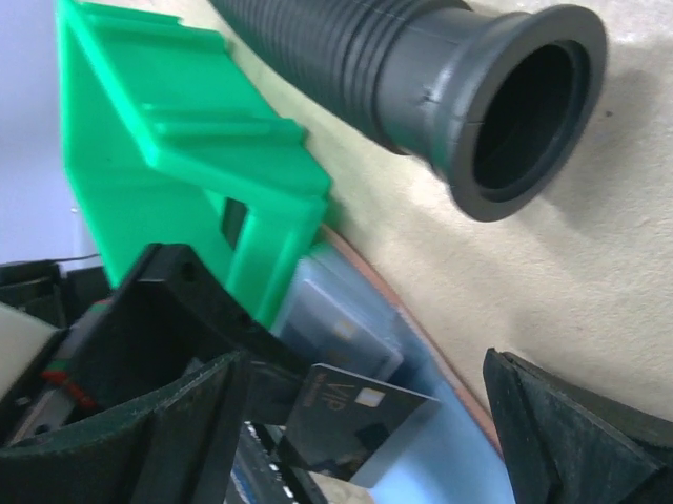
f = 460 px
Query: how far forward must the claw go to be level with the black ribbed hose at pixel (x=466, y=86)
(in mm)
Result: 9 mm
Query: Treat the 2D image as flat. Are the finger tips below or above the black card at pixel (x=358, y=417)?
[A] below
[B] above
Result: [B]
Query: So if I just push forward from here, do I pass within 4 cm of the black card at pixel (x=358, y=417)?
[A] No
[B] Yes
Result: [A]
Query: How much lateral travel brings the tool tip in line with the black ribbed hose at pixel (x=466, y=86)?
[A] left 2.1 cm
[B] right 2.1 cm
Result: [B]
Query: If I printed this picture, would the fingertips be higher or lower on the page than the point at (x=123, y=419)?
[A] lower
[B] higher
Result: [B]
